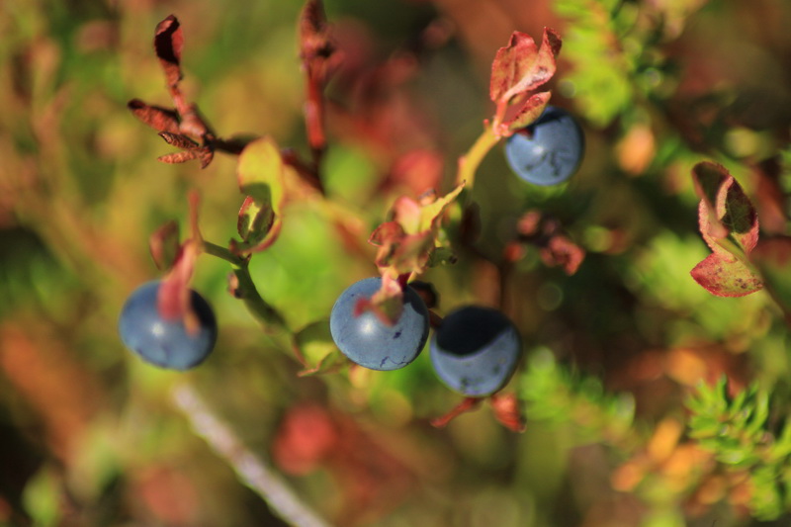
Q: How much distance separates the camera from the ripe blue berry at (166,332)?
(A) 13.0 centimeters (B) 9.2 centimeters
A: (B)
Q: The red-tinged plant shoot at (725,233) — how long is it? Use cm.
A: 1.0 centimeters.
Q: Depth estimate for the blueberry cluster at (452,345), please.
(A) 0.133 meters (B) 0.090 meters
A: (B)
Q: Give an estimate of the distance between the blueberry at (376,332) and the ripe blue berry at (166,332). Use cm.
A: 2.1 centimeters.
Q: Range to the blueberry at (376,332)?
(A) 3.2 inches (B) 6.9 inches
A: (A)
